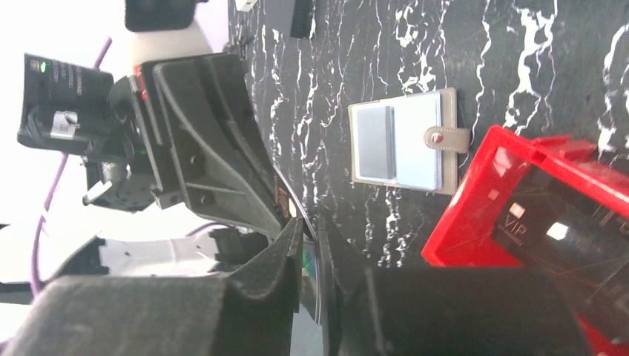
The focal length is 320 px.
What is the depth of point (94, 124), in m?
0.238
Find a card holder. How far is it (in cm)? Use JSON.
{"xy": [409, 140], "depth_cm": 34.0}
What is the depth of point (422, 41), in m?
0.330
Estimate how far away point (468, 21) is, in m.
0.288
